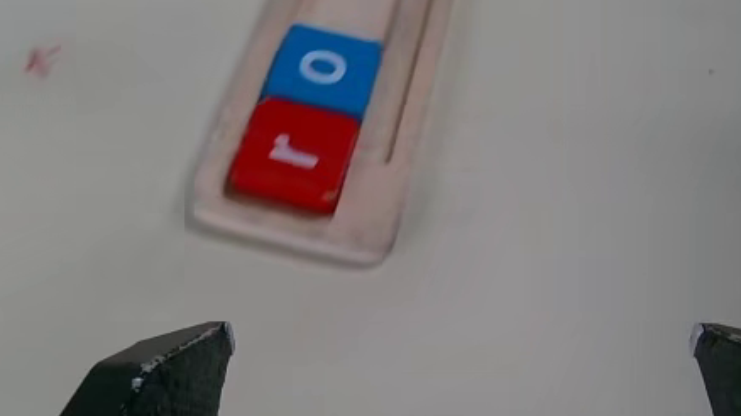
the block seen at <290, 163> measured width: 1.2 in
